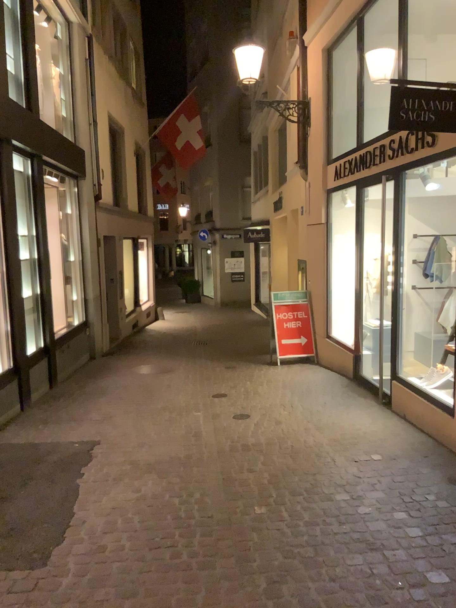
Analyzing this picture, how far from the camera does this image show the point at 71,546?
9.45ft

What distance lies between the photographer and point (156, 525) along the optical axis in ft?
10.2

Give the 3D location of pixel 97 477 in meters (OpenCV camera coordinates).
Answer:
(-0.97, 1.35, 3.81)

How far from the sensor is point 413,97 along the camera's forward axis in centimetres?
350

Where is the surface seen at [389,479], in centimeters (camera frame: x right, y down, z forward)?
(116, 130, 362)

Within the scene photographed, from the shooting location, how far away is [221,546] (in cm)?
286

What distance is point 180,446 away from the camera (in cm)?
444

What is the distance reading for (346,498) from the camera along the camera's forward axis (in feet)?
11.0

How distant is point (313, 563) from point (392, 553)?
0.43m

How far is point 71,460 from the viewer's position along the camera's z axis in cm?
416

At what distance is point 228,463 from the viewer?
406 cm

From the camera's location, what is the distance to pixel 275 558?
2729 mm

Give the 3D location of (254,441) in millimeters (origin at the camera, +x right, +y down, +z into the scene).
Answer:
(242, 1290, 4531)

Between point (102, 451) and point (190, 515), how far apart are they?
1411 mm
